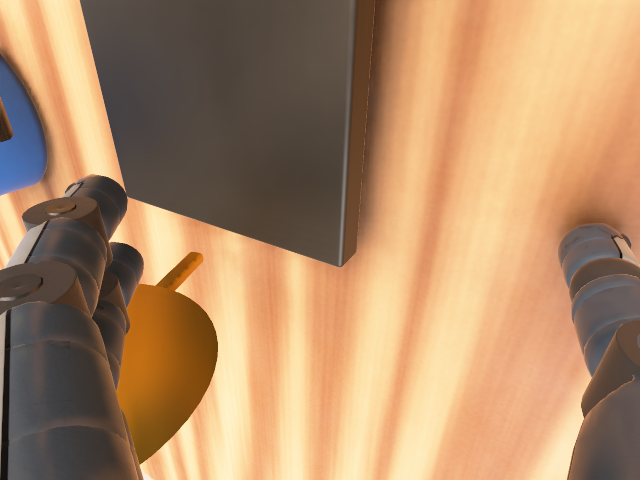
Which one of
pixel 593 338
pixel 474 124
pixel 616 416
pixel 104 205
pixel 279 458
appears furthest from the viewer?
pixel 279 458

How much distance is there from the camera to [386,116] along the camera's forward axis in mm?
147

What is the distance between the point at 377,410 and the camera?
220 millimetres

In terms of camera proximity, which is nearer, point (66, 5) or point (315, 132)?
point (315, 132)

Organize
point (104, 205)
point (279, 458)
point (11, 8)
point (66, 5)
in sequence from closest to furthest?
1. point (104, 205)
2. point (66, 5)
3. point (11, 8)
4. point (279, 458)

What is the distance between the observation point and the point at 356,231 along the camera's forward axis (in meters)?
0.162

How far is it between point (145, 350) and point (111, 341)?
0.055 m

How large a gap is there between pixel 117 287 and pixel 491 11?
133 mm

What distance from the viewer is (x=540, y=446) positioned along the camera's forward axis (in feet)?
0.575

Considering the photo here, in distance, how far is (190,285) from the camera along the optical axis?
0.859ft

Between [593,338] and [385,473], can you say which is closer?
[593,338]

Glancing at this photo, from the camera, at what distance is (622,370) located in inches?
2.88

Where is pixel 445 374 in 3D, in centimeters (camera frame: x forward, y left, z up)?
(18.5, -5.8, -6.2)

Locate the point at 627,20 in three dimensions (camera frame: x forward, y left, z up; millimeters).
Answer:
(104, -80, 57)

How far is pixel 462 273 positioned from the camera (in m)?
0.159

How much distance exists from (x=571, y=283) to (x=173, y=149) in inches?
6.26

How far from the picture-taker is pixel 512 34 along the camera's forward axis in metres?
0.118

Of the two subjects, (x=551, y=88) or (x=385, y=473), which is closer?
(x=551, y=88)

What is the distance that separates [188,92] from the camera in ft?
0.524

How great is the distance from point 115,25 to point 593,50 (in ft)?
0.562

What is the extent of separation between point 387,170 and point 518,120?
48mm

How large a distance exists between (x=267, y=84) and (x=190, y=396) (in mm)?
108

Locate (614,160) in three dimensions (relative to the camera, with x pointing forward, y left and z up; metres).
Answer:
(0.118, -0.087, 0.023)
